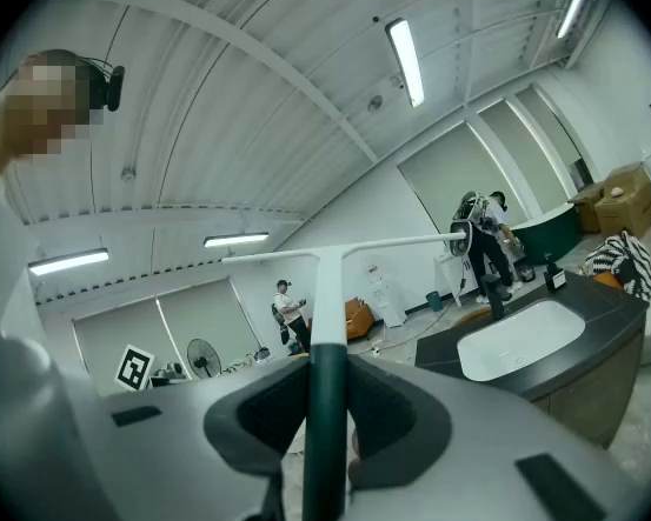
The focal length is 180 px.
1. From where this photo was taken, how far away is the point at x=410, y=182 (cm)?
275.7
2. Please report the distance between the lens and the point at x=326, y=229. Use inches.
142.7
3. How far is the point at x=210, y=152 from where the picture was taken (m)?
1.399
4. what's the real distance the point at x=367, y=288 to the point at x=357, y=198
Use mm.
1731
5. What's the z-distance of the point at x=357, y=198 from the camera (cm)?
322.0
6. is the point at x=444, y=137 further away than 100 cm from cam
Yes.
